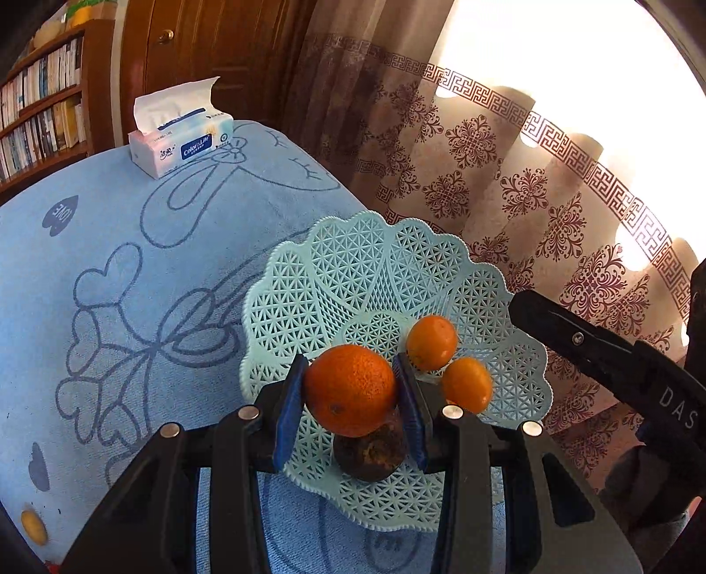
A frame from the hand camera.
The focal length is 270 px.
Which has more distance from the camera: the surface at (246, 192) or the surface at (336, 231)? Answer in JSON. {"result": "surface at (246, 192)"}
From this vantage point, how far off is the surface at (289, 184)? I need it in millimetres. Answer in JSON. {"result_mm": 288}
Work out how far the surface at (246, 192) is from the surface at (563, 311). I need it in millimetres. Answer in JSON. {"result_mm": 288}
please estimate depth for the surface at (185, 148)
I need it in millimetres. Answer in JSON. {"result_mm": 253}
Could you estimate how far the surface at (403, 115) is from the camera? I need it in millimetres. Answer in JSON. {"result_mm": 726}
